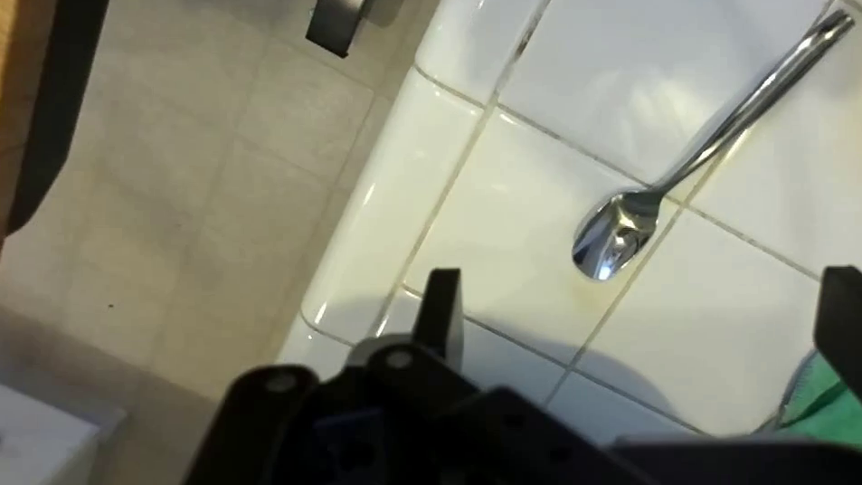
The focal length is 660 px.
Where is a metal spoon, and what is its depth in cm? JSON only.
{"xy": [617, 230], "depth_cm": 31.6}
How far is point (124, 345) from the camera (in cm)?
162.2
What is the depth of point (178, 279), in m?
1.524
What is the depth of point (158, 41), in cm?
128.9
